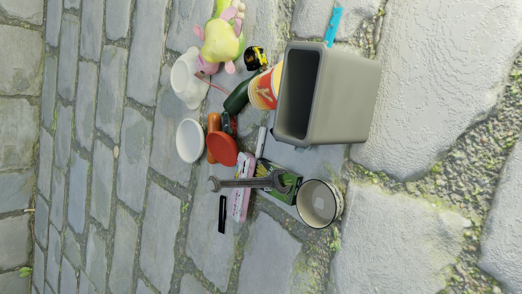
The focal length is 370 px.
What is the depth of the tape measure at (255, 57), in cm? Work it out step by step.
Opposite edges: (254, 46), (254, 70)
Actual span ≈ 6.8 cm
Apparent span = 70 − 46 = 24 px
Depth = focal length × actual span ÷ apparent span = 370 × 6.8 ÷ 24 = 104.8 cm
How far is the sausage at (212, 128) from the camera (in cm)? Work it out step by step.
Opposite edges: (214, 112), (212, 164)
Actual span ≈ 16.4 cm
Apparent span = √((214 − 212)² + (164 − 112)²) = 52 px
Depth = focal length × actual span ÷ apparent span = 370 × 16.4 ÷ 52 = 116.7 cm
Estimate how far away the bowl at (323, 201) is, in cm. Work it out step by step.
Opposite edges: (318, 179), (318, 229)
Actual span ≈ 11.8 cm
Apparent span = 229 − 179 = 50 px
Depth = focal length × actual span ÷ apparent span = 370 × 11.8 ÷ 50 = 87.3 cm
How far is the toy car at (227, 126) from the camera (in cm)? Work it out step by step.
Opposite edges: (225, 110), (233, 138)
Actual span ≈ 8.7 cm
Apparent span = √((233 − 225)² + (138 − 110)²) = 29 px
Depth = focal length × actual span ÷ apparent span = 370 × 8.7 ÷ 29 = 111.0 cm
